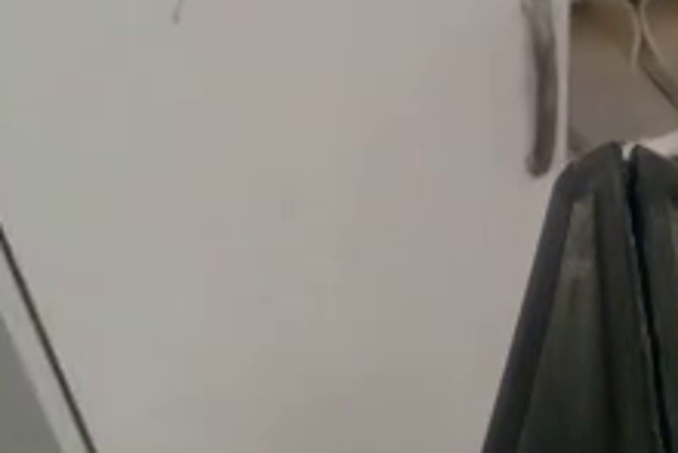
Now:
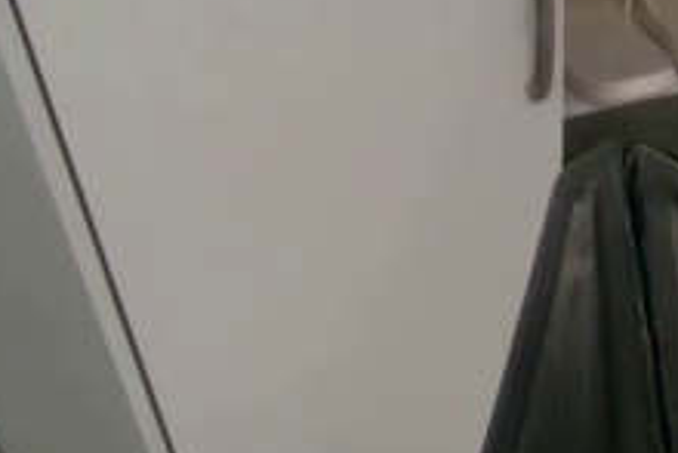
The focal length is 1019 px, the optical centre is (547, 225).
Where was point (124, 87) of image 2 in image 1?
[73, 174]
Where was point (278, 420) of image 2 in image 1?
out of view
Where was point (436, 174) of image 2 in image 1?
[425, 254]
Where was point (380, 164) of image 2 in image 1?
[364, 246]
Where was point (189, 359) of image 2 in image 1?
[155, 452]
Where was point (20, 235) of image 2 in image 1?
out of view
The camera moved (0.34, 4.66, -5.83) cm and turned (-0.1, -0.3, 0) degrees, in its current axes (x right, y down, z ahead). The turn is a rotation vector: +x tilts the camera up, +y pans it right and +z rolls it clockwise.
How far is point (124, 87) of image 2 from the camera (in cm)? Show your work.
In image 1: (73, 174)
Lens distortion: small
With the camera's turn undone = (73, 174) rotated by (0.1, 0.3, 0) degrees = (79, 172)
Disparity in y = 172 − 87 = 85 px
Pixels from centre = 172 − 225 = -53 px
Depth = (focal length × move down − pixels from centre × move ahead) ÷ disparity = (1019 × 4.66 − (-53) × (-5.83)) ÷ 85 = (4748.54 − 308.99) ÷ 85 = 4439.55 ÷ 85 = 52.2 cm
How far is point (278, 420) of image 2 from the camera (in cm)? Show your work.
In image 1: out of view, so can't triangulate
Depth by eye ≈ 71.6 cm
